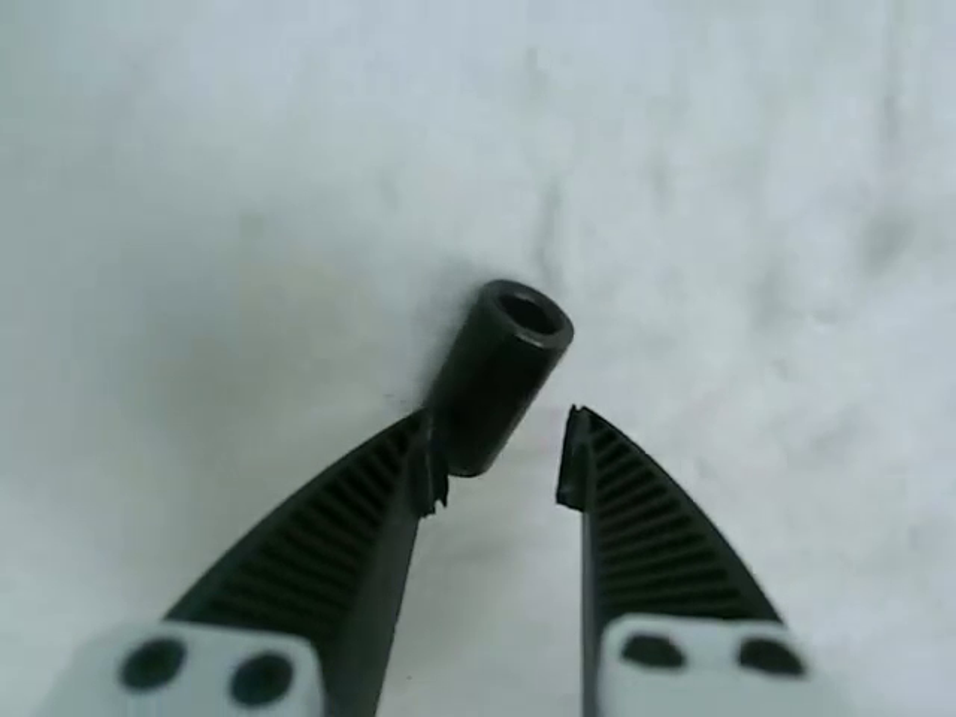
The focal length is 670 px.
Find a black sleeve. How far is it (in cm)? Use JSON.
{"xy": [496, 372], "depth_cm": 11.8}
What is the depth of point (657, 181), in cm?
11.7
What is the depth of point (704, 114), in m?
0.112
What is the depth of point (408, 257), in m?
0.117
